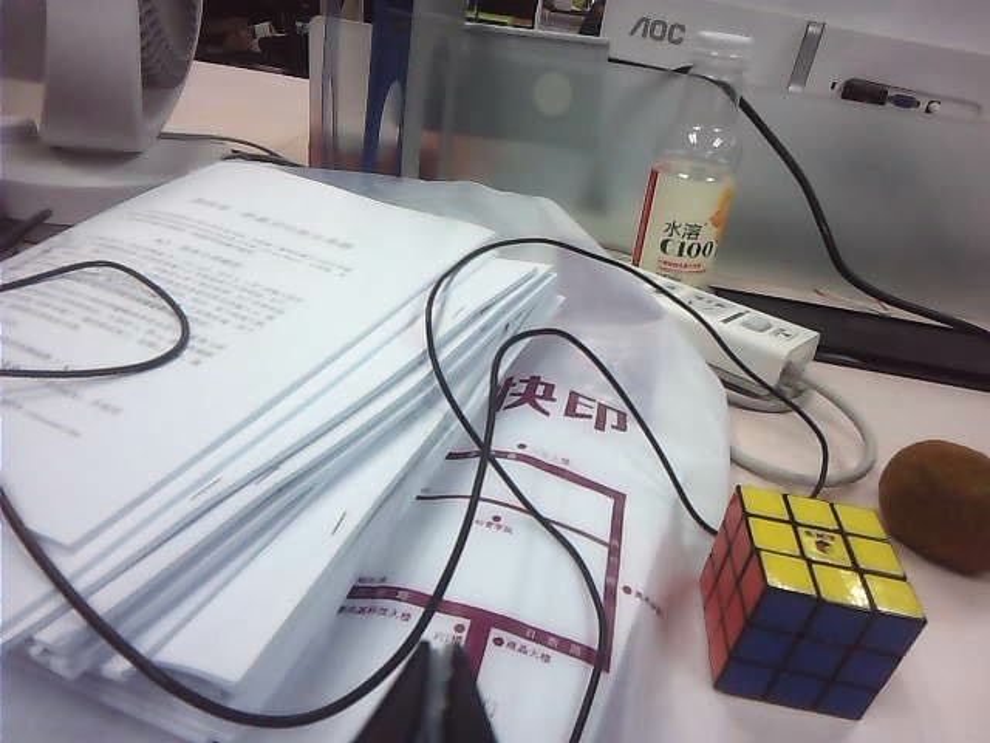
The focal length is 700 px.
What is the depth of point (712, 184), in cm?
51.5
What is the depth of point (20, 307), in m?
0.288
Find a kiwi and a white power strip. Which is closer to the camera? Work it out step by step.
Kiwi: pixel (936, 480), depth ~ 33.4 cm
White power strip: pixel (775, 347), depth ~ 43.4 cm
Comparison: 33.4 < 43.4
Closer to the camera: kiwi
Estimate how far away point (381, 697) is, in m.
0.214
